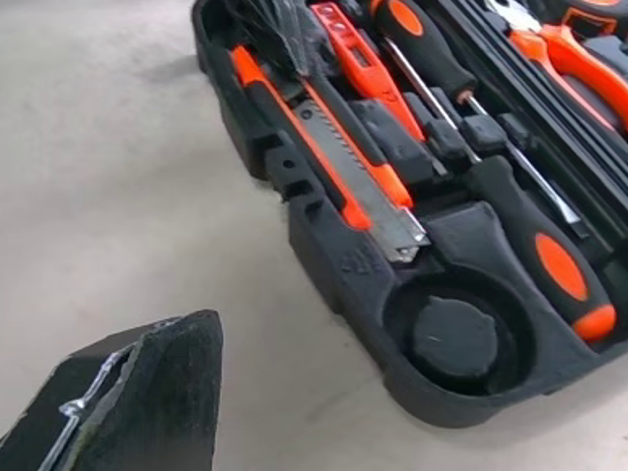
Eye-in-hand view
1. What distance separates the surface at (135, 292) from the camera?
a: 25 cm
b: 45 cm
c: 13 cm
a: 25 cm
2. Give me the depth of the surface at (254, 301).
a: 15 cm
b: 25 cm
b: 25 cm
3. Farther one, the surface at (606, 364) or the surface at (94, 353)?
a: the surface at (94, 353)
b: the surface at (606, 364)
b: the surface at (606, 364)
4. Camera distance of the surface at (67, 258)?
a: 16 cm
b: 25 cm
c: 39 cm
b: 25 cm
5. From the camera, how far is the surface at (487, 240)?
a: 25 cm
b: 46 cm
c: 155 cm
d: 85 cm
a: 25 cm
6. Estimate how far from the lens the surface at (23, 259) is.
a: 11 cm
b: 25 cm
c: 7 cm
d: 16 cm
b: 25 cm
